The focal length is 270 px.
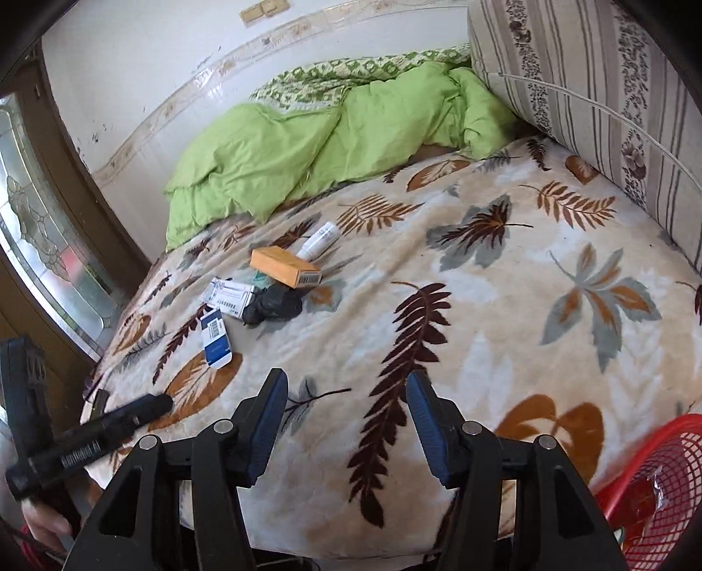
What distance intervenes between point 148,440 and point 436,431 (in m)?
0.10

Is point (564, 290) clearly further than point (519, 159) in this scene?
No

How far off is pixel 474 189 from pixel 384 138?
283 millimetres

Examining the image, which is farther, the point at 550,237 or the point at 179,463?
the point at 550,237

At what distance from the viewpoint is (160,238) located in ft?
3.65

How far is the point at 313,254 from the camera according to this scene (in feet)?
1.29

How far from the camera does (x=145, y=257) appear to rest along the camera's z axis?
105.4cm

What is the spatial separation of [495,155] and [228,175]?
2.082 ft

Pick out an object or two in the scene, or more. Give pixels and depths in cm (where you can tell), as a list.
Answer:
- green quilt (316, 145): 57.0 cm
- red basket (658, 483)
- big striped cushion (614, 97)

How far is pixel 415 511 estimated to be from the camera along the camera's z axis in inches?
5.59

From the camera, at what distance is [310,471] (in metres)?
0.18

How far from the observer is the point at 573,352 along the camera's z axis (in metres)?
0.16

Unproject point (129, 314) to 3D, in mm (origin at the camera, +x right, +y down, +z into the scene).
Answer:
(-639, 33, 604)

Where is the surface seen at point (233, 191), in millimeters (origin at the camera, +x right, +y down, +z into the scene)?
(-286, -282, 598)

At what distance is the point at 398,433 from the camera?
181mm

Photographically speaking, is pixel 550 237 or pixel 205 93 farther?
pixel 205 93

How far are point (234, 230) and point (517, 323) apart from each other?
2.156ft

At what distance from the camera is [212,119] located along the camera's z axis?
75.6 cm
